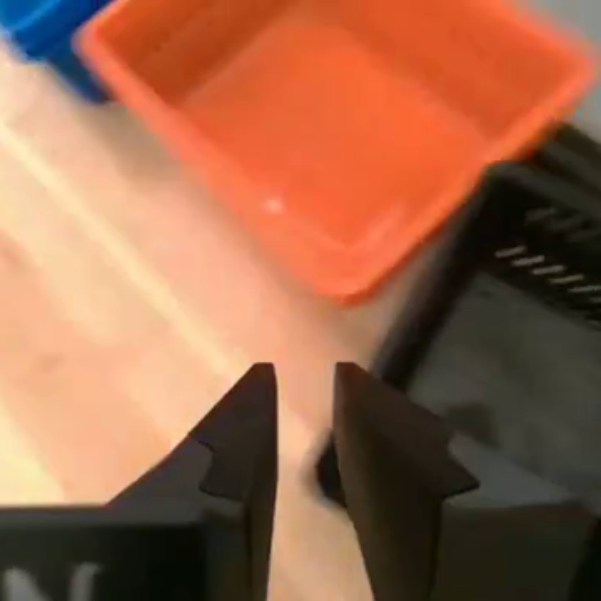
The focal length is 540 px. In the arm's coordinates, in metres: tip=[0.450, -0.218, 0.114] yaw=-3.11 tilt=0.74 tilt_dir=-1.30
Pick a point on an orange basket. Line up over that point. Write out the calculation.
Orange basket: at (339, 107)
Going straight down, the gripper lands at: (346, 445)
Gap right in the picture: about 0.006 m
Gap up in the picture: about 0.155 m
Picture right, in the arm's axes = (cos(yaw), sin(yaw)) = (cos(-3.11), sin(-3.11)) = (-1.000, -0.032)
Picture up, in the arm's axes = (-sin(yaw), cos(yaw)) = (0.032, -1.000)
Move = gap right * picture right + gap up * picture up = 0.006 * (-1.000, -0.032) + 0.155 * (0.032, -1.000) = (-0.001, -0.155) m
Target = tip + move = (0.450, -0.218) + (-0.001, -0.155) = (0.449, -0.373) m
Distance to move = sqrt((-0.001)^2 + (-0.155)^2) = 0.155 m
Lined up before moving (within 0.02 m)? 0.155 >= 0.02, so no
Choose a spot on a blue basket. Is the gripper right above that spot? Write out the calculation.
Blue basket: at (54, 25)
Going straight down, the gripper lands at: (346, 445)
Gap right in the picture: about -0.118 m
Gap up in the picture: about 0.182 m
Picture right, in the arm's axes = (cos(yaw), sin(yaw)) = (cos(-3.11), sin(-3.11)) = (-1.000, -0.032)
Picture up, in the arm's axes = (-sin(yaw), cos(yaw)) = (0.032, -1.000)
Move = gap right * picture right + gap up * picture up = -0.118 * (-1.000, -0.032) + 0.182 * (0.032, -1.000) = (0.124, -0.178) m
Target = tip + move = (0.450, -0.218) + (0.124, -0.178) = (0.574, -0.396) m
Distance to move = sqrt(0.124^2 + (-0.178)^2) = 0.217 m
Lined up (within 0.02 m)? 0.217 >= 0.02, so no
